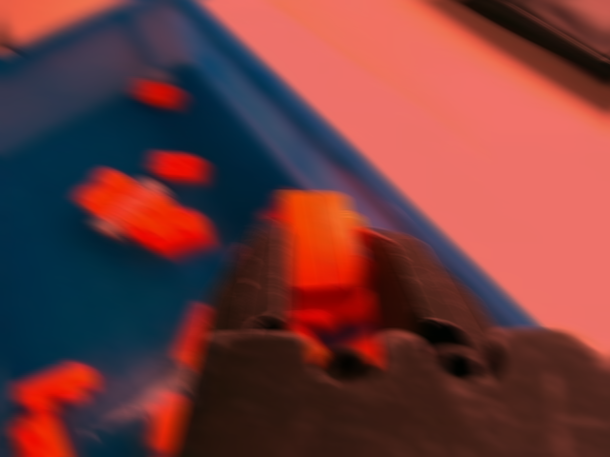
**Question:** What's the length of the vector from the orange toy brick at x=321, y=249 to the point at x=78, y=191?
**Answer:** Roughly 23.2 centimetres.

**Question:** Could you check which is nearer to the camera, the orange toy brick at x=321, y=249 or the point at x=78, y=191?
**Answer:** The orange toy brick at x=321, y=249 is nearer the lens.

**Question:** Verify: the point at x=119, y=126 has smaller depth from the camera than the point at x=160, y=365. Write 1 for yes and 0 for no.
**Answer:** 0

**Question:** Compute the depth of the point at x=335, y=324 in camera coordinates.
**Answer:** 19.9 centimetres.

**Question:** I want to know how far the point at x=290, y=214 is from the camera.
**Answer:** About 11.2 centimetres.

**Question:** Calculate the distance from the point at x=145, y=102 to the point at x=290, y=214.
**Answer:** I get 24.6 centimetres.

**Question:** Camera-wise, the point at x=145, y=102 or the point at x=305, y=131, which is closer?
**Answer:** Should be the point at x=305, y=131.

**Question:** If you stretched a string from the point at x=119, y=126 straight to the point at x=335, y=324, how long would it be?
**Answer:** My estimate is 22.8 centimetres.

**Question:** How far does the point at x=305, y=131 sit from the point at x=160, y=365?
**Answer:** Roughly 15.4 centimetres.

